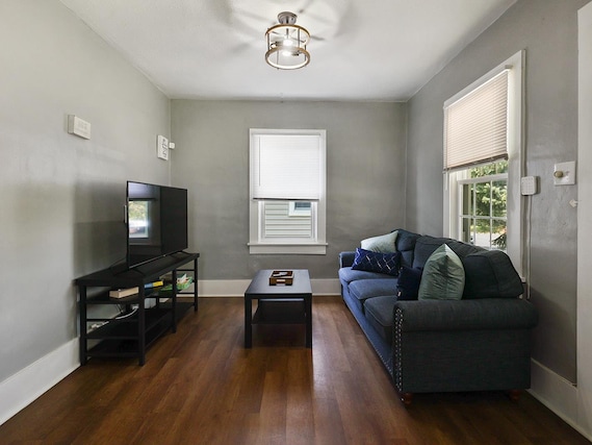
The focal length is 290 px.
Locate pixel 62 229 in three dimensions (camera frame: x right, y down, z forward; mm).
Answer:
(-1749, 55, 2200)

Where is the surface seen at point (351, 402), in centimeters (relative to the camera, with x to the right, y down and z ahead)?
(36, 116, 186)

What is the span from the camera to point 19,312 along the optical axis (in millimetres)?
1838

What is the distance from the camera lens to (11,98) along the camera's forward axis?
178cm

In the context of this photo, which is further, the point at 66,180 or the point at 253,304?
the point at 253,304

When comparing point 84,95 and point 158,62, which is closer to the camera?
point 84,95

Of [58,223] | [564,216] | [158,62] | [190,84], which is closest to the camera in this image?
[564,216]

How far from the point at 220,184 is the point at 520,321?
3.60 metres

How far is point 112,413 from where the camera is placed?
179cm

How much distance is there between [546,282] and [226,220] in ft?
11.5

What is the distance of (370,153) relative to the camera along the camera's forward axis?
4.16 m

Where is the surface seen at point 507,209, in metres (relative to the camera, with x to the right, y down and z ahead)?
(1.60, -0.09, 2.17)

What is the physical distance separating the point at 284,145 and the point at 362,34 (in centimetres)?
186

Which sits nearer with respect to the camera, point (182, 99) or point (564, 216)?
point (564, 216)

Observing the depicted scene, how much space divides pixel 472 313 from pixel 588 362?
24.1 inches

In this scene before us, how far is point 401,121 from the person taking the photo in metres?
4.14

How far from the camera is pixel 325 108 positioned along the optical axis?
4.12 meters

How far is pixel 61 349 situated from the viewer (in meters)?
2.17

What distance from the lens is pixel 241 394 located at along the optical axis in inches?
77.1

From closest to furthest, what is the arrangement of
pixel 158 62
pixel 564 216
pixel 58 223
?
1. pixel 564 216
2. pixel 58 223
3. pixel 158 62

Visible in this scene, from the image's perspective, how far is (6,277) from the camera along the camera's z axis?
1756mm

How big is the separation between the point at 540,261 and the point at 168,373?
275 centimetres

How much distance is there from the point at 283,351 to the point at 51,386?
1675 millimetres
